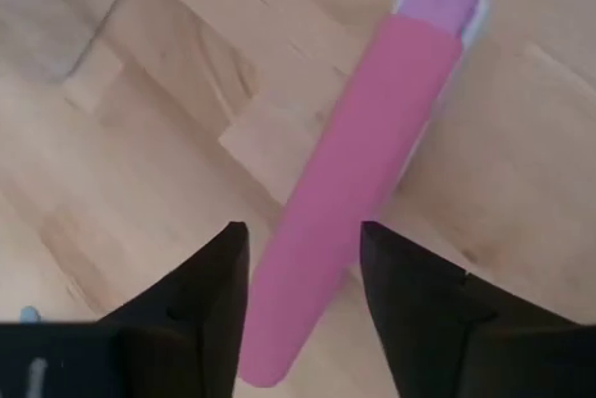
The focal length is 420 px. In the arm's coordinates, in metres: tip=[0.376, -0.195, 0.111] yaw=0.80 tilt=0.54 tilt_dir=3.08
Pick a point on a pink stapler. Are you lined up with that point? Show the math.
Pink stapler: at (350, 204)
Going straight down, the gripper lands at: (342, 229)
Error right in the picture: about 0.003 m
Error up in the picture: about 0.008 m
Picture right, in the arm's axes = (cos(yaw), sin(yaw)) = (cos(0.80), sin(0.80)) = (0.697, 0.717)
Picture up, in the arm's axes = (-sin(yaw), cos(yaw)) = (-0.717, 0.697)
Move = error right * picture right + error up * picture up = 0.003 * (0.697, 0.717) + 0.008 * (-0.717, 0.697) = (-0.004, 0.008) m
Target = tip + move = (0.376, -0.195) + (-0.004, 0.008) = (0.372, -0.187) m
Length of the move = sqrt((-0.004)^2 + 0.008^2) = 0.009 m
Lined up (within 0.02 m)? 0.009 < 0.02, so yes
